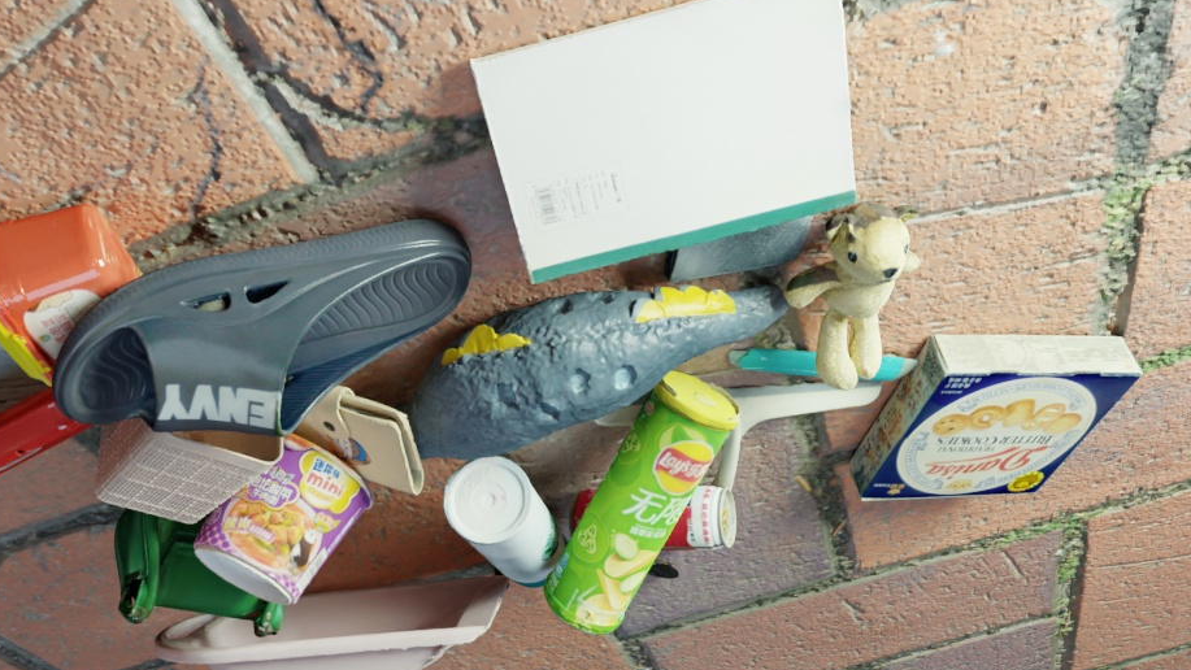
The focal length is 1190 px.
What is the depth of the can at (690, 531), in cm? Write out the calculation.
Edges: (571, 517), (737, 517)
True span ≈ 14.0 cm
Apparent span = 737 - 571 = 166 px
Depth = focal length · true span / apparent span = 1190 · 14.0 / 166 = 100.4 cm
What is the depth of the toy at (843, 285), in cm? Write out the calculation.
Edges: (900, 206), (831, 386)
True span ≈ 13.6 cm
Apparent span = √((900 - 831)² + (386 - 206)²) = 193 px
Depth = focal length · true span / apparent span = 1190 · 13.6 / 193 = 83.9 cm
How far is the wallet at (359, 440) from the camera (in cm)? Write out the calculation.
Edges: (311, 405), (424, 481)
True span ≈ 9.8 cm
Apparent span = √((424 - 311)² + (481 - 405)²) = 136 px
Depth = focal length · true span / apparent span = 1190 · 9.8 / 136 = 85.8 cm
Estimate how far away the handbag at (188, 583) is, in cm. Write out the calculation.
Edges: (120, 589), (284, 606)
True span ≈ 12.7 cm
Apparent span = √((284 - 120)² + (606 - 589)²) = 165 px
Depth = focal length · true span / apparent span = 1190 · 12.7 / 165 = 91.6 cm
